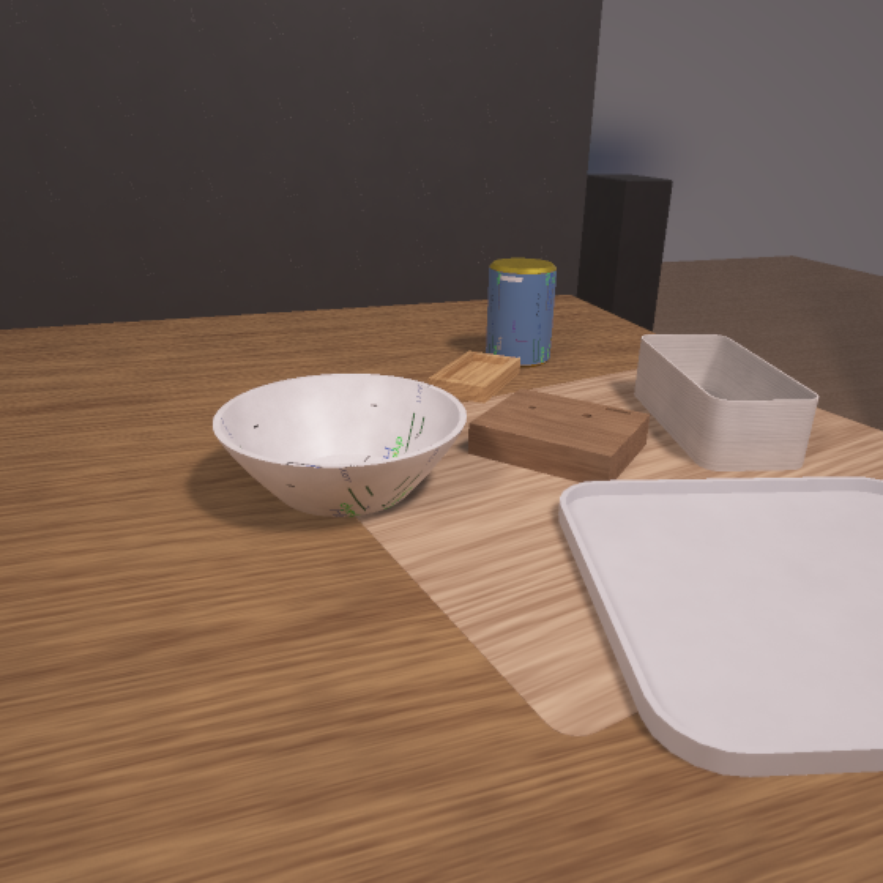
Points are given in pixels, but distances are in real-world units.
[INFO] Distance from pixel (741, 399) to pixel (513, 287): 25.8cm
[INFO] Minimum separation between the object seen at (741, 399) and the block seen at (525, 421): 2.8cm
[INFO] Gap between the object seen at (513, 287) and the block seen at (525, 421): 14.3cm
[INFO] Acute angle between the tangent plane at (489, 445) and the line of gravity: 0 degrees
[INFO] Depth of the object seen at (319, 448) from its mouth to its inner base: 5.5cm
